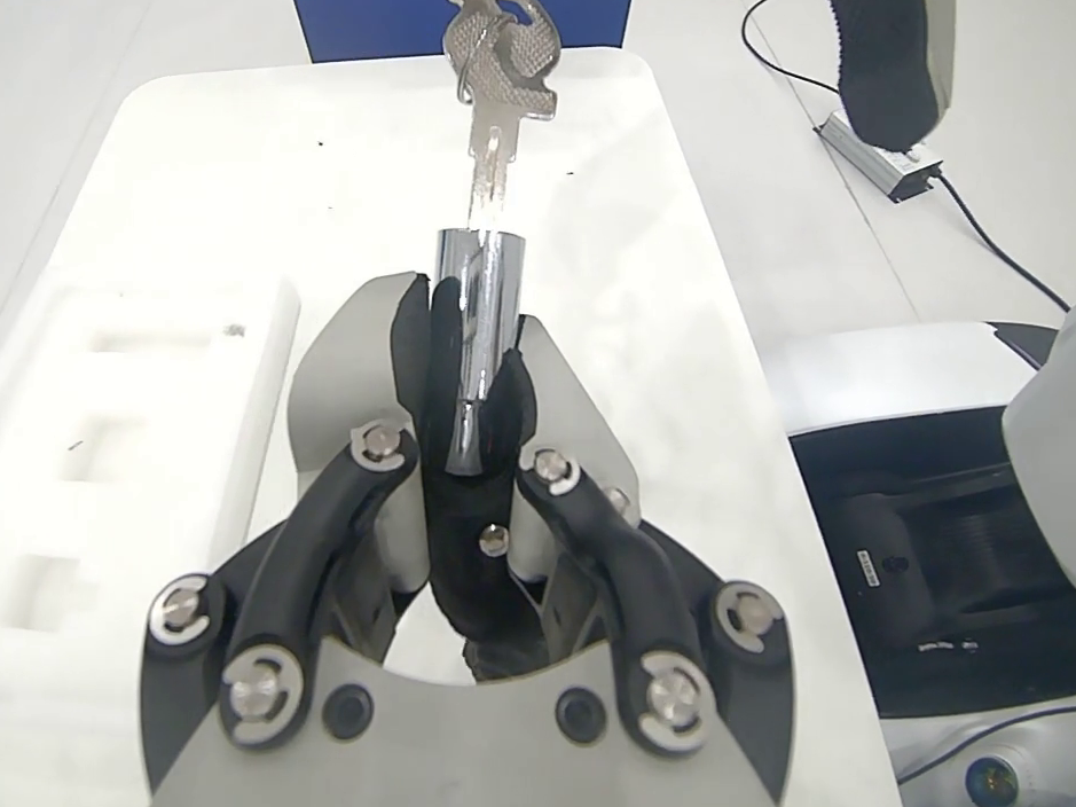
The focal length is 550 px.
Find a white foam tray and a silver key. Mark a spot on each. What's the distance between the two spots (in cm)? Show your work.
White foam tray: pixel (100, 470), depth ≈ 35.6 cm
Silver key: pixel (502, 59), depth ≈ 11.5 cm
Difference across the image ≈ 29.4 cm
Depth difference = 35.6 - 11.5 = 24.1 cm
Total distance = sqrt(difference across the image^2 + depth difference^2) = sqrt(29.4^2 + 24.1^2) = 38.0 cm
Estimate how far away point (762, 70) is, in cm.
158.1
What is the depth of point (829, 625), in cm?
31.4
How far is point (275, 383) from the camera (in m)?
0.41
